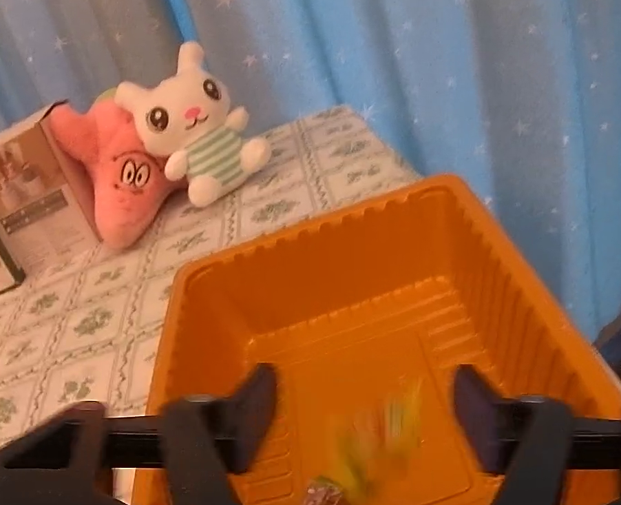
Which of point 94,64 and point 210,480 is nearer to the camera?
point 210,480

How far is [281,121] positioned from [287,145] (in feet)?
0.356

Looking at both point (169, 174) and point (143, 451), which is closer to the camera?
point (143, 451)

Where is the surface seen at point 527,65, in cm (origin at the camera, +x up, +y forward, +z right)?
(29.0, 70.9, 32.9)

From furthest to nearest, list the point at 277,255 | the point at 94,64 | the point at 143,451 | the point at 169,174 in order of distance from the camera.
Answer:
the point at 94,64, the point at 169,174, the point at 277,255, the point at 143,451

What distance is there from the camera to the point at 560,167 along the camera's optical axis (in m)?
0.790

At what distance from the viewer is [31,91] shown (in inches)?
33.82

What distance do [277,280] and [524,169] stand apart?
62.5 centimetres

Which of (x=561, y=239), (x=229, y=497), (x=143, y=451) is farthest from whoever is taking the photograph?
(x=561, y=239)

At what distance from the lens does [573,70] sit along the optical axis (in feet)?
2.300

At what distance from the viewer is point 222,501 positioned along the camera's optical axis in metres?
0.064

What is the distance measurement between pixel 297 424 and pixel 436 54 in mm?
653

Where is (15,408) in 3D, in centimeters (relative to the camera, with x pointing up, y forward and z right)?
(-14.2, 40.7, -27.7)

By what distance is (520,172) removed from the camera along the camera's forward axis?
2.741ft

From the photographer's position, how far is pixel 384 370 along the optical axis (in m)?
0.310

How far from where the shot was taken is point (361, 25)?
0.748m

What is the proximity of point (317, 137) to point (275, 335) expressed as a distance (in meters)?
0.375

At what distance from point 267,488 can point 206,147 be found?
413 mm

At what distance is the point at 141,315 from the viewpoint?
1.491 feet

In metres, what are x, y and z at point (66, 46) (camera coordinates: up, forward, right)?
(0.359, 0.791, -0.440)

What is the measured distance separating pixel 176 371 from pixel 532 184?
2.431ft

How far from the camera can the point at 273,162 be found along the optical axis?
0.651 m

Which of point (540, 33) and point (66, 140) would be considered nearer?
point (66, 140)
